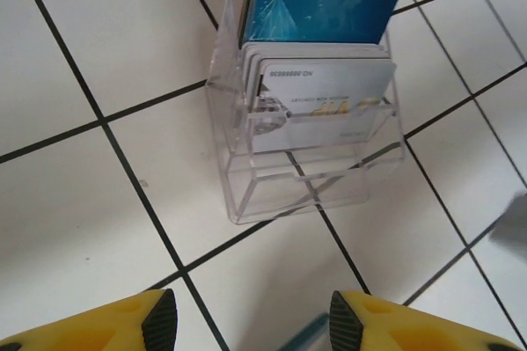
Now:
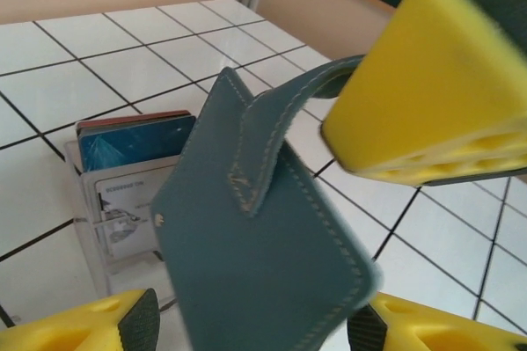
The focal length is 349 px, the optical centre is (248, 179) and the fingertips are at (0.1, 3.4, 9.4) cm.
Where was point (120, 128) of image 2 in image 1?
out of view
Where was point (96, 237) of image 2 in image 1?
[234, 118]
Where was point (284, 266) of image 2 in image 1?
out of view
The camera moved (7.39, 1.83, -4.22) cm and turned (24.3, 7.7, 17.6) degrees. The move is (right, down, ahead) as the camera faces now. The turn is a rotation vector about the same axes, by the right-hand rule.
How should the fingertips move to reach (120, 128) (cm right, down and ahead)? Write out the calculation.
Same point in image 1: out of view, so can't triangulate
Depth ≈ 23.8 cm
Right of the camera = (x − centre x) × depth ÷ focal length = (120 − 248) × 23.8 ÷ 349 = -8.7 cm
Down from the camera = (y − centre y) × depth ÷ focal length = (128 − 179) × 23.8 ÷ 349 = -3.5 cm
Offset = (right, down, depth) − fingertips = (-8.7, -3.5, 23.8) − (0.1, 3.4, 9.4) = (-8.8, -6.9, 14.4) cm
Between the fingers? no
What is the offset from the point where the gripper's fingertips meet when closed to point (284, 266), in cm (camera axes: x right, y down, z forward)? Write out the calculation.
Same point in image 1: out of view, so can't triangulate
Depth ≈ 9.2 cm
Right of the camera = (x − centre x) × depth ÷ focal length = (284 − 248) × 9.2 ÷ 349 = 0.9 cm
Down from the camera = (y − centre y) × depth ÷ focal length = (266 − 179) × 9.2 ÷ 349 = 2.3 cm
Offset = (right, down, depth) − fingertips = (0.9, 2.3, 9.2) − (0.1, 3.4, 9.4) = (0.8, -1.1, -0.2) cm
Between the fingers? maybe
